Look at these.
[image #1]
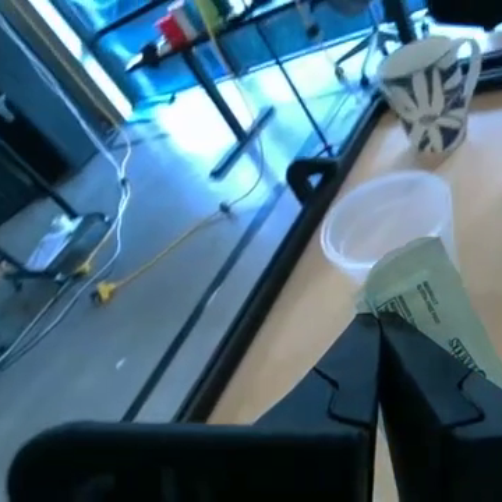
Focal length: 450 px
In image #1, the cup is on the right.
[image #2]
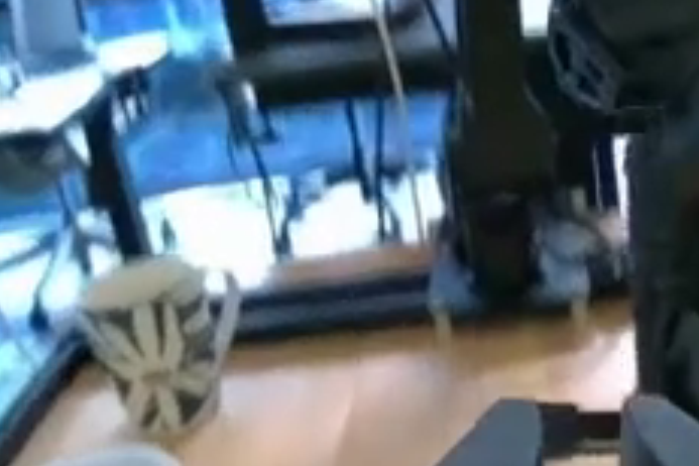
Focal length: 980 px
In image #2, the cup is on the left.
